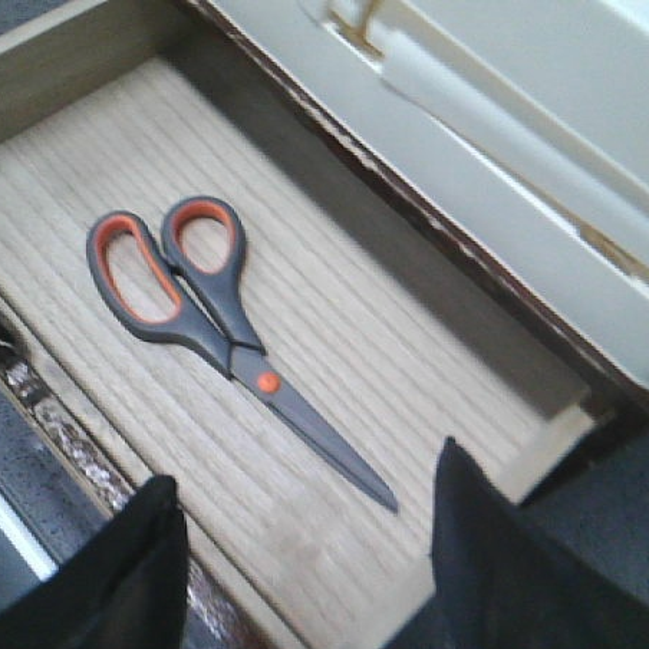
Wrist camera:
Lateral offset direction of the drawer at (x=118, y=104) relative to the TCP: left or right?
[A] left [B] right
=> [A] left
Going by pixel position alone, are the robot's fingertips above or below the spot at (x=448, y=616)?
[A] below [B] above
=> [B] above
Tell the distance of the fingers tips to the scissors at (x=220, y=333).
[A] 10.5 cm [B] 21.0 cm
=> [B] 21.0 cm
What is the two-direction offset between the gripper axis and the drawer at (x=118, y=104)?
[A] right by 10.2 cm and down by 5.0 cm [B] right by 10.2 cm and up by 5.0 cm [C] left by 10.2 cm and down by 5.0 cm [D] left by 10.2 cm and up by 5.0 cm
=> [D] left by 10.2 cm and up by 5.0 cm
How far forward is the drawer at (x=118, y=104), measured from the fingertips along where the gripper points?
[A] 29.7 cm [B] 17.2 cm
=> [A] 29.7 cm
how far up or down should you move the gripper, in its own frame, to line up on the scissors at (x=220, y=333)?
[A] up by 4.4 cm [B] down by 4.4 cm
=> [B] down by 4.4 cm
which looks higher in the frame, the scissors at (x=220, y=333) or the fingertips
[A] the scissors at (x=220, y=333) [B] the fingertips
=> [A] the scissors at (x=220, y=333)
